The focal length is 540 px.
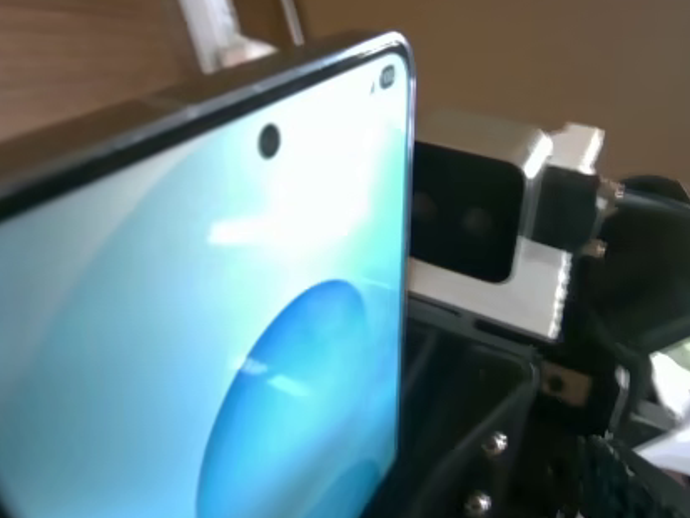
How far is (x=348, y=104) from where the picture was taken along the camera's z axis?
0.263 feet

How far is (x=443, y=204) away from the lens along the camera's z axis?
0.144m

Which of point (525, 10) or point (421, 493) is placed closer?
point (421, 493)

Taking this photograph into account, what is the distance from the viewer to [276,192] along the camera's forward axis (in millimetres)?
73

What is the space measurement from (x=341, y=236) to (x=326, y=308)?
0.012 meters

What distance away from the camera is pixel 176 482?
72 mm

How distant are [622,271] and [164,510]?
182 mm

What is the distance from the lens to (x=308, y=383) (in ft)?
0.290

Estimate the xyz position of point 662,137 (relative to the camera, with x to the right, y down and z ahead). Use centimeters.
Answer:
(49.0, -18.8, 79.2)

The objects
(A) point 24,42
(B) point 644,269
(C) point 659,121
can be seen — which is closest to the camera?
(B) point 644,269

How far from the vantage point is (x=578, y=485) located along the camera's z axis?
16.4cm

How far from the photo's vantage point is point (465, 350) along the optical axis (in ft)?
0.477

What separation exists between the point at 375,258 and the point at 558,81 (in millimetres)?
806

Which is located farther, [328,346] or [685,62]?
[685,62]

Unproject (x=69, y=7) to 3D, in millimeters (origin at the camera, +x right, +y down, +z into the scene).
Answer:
(-162, -148, 339)

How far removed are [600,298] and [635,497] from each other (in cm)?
13.7

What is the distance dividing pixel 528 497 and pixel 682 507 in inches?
4.35

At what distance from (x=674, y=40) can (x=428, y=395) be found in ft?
2.740

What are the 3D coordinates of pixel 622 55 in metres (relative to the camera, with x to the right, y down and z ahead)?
(0.407, -0.299, 0.759)

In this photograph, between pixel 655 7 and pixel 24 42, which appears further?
pixel 655 7

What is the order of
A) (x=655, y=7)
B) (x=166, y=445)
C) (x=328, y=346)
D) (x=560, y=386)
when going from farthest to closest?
1. (x=655, y=7)
2. (x=560, y=386)
3. (x=328, y=346)
4. (x=166, y=445)

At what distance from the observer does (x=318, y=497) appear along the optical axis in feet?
0.329

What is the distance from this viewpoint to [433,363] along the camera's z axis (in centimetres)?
14.3
